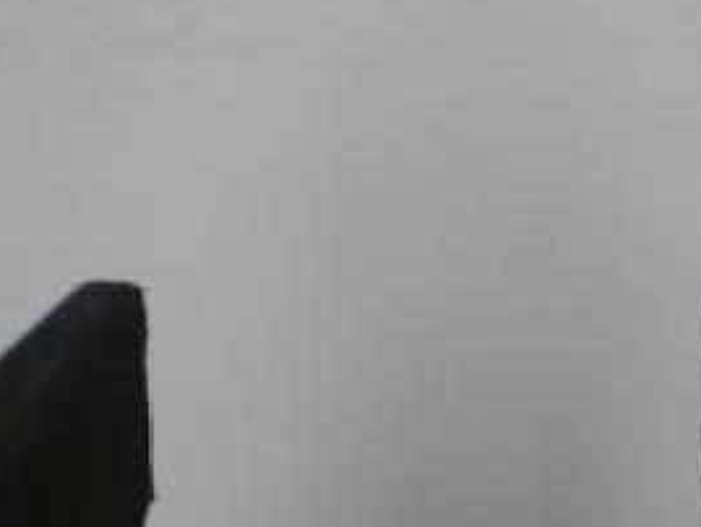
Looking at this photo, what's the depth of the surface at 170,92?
42.6 cm
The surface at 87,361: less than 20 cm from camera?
yes
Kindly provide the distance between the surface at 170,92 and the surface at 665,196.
16.7 cm
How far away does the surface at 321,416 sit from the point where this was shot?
37.1 cm
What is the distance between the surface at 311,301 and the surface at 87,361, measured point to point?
28.5 cm
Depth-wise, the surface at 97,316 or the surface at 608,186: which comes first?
the surface at 97,316
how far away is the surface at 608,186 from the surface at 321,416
12.2 cm
